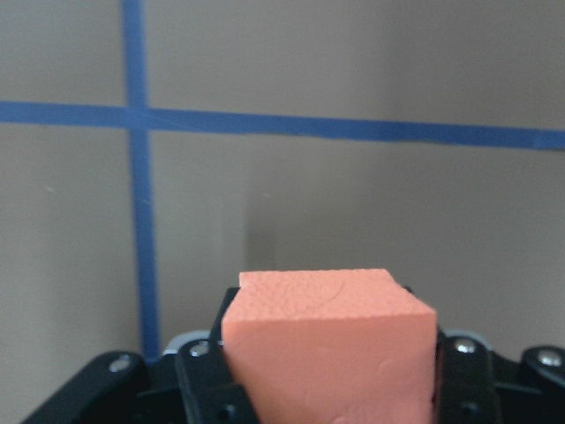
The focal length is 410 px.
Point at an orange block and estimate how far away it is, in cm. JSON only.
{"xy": [327, 346], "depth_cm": 11.6}
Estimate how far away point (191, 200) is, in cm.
20.2
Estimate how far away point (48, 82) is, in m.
0.194
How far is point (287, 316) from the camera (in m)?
0.119
